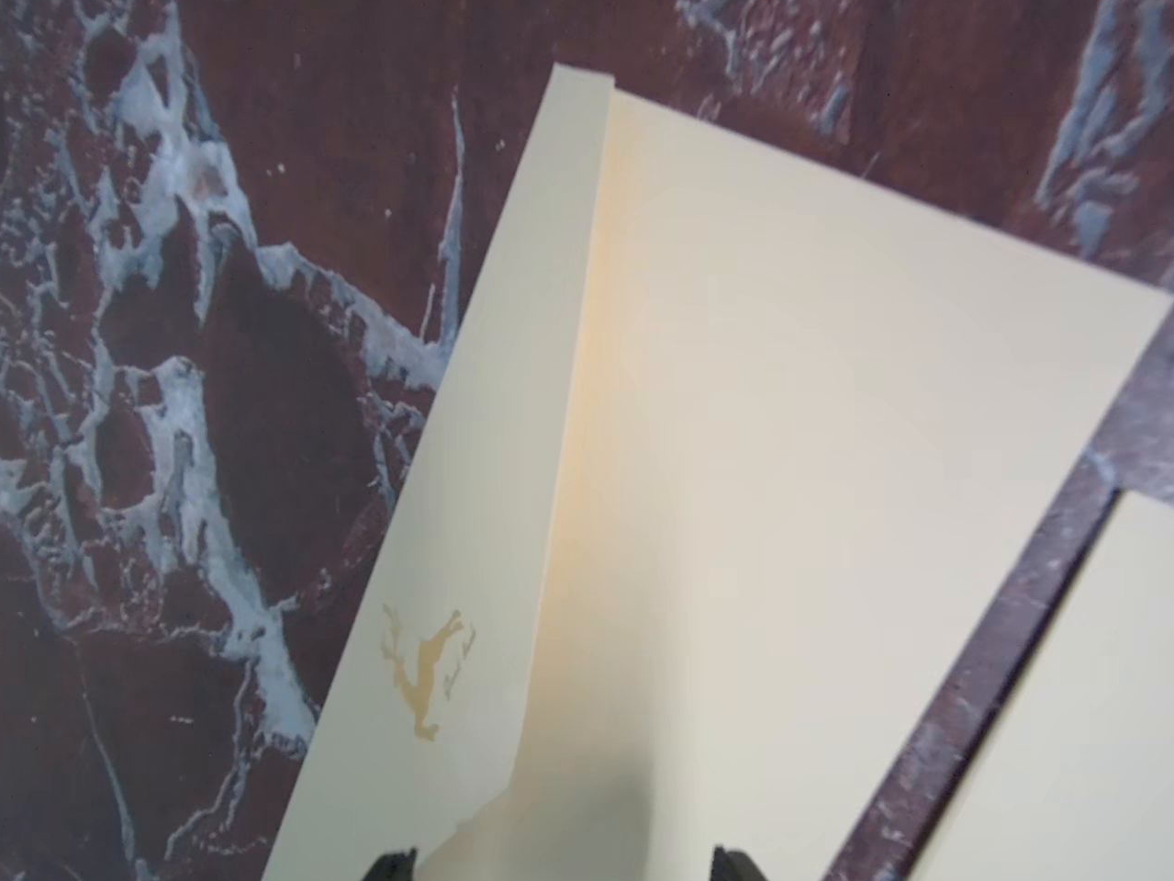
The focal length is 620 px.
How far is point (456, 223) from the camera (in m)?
0.128
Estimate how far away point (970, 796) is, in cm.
11.0
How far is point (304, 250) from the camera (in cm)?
13.9
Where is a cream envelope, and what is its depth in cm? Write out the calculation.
Pixel: (777, 390)
Opposite edges: (388, 535), (905, 737)
Apparent size = √((905 - 388)² + (737 - 535)²) = 555 px
Physical size ≈ 10.9 cm
Depth = focal length · physical size / apparent size = 620 · 10.9 / 555 = 12.2 cm
